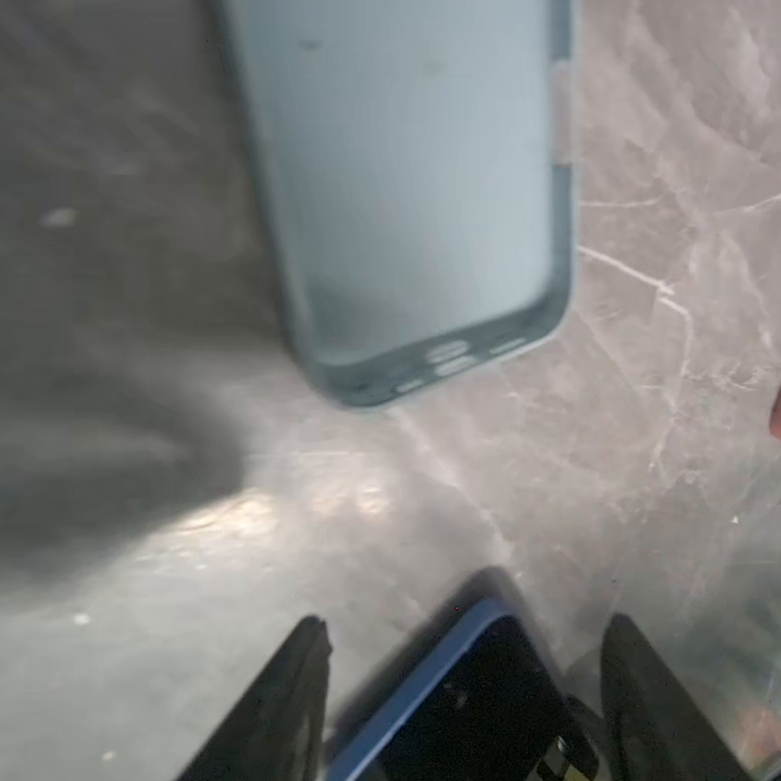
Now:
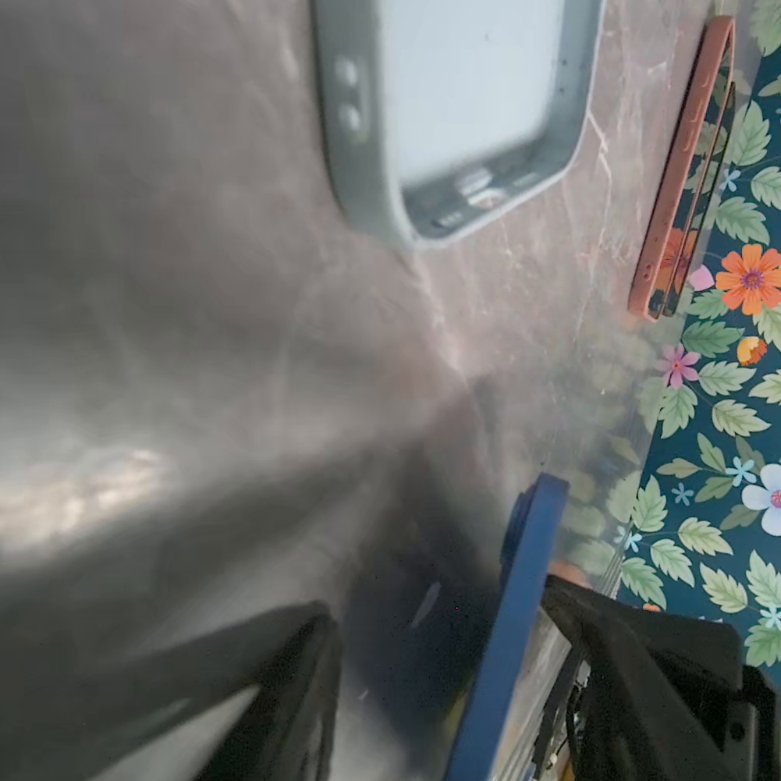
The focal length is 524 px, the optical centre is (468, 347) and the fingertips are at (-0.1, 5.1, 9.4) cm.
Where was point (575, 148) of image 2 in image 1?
[563, 315]
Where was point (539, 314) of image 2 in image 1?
[577, 441]
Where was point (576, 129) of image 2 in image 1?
[564, 299]
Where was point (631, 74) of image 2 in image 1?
[706, 221]
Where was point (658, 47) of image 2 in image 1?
[762, 185]
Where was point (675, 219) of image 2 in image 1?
out of view
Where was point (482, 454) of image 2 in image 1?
[503, 559]
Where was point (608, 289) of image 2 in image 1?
[717, 415]
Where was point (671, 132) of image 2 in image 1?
out of view
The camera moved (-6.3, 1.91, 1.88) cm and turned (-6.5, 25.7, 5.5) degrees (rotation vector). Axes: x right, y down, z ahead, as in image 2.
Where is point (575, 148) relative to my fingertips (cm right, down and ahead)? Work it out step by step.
Same point in image 1: (563, 315)
Lens distortion: small
Corrected for the turn = (563, 315) rotated by (6.5, -25.7, -5.5) degrees = (316, 255)
Shift in x = 316 - 575 = -259 px
Pixels from centre = 316 - 468 = -152 px
Depth = (focal length * move right - pixels from centre * move ahead) / shift = (524 * (-6.3) - (-152) * 1.88) / (-259) = (-3301.2 - (-285.76)) / (-259) = -3015.44 / (-259) = 11.6 cm
Right of the camera ~ 2.4 cm
Down from the camera ~ -4.1 cm
From the fingertips = (right, down, depth) - fingertips = (2.4, -4.1, 11.6) - (-0.1, 5.1, 9.4) = (2.5, -9.2, 2.2) cm
If I closed now, would that point be between the fingertips? no
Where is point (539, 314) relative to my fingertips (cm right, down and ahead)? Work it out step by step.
Same point in image 1: (577, 441)
Lens distortion: small
Corrected for the turn = (577, 441) rotated by (6.5, -25.7, -5.5) degrees = (344, 381)
Shift in x = 344 - 539 = -195 px
Pixels from centre = 344 - 468 = -124 px
Depth = (focal length * move right - pixels from centre * move ahead) / shift = (524 * (-6.3) - (-124) * 1.88) / (-195) = (-3301.2 - (-233.12)) / (-195) = -3068.08 / (-195) = 15.7 cm
Right of the camera = (x - centre x) * depth / focal length = (539 - 468) * 15.7 / 524 = 2.1 cm
Down from the camera = (y - centre y) * depth / focal length = (314 - 347) * 15.7 / 524 = -1.0 cm
From the fingertips = (right, down, depth) - fingertips = (2.1, -1.0, 15.7) - (-0.1, 5.1, 9.4) = (2.2, -6.1, 6.3) cm
If I closed now, would that point be between the fingertips? no
